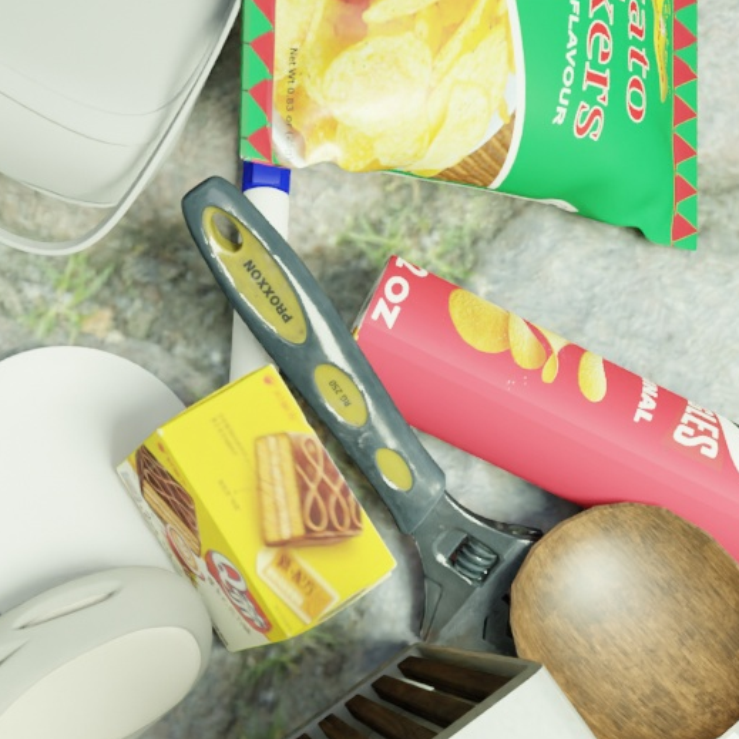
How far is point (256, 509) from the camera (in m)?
0.548
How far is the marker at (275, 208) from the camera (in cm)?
62.2
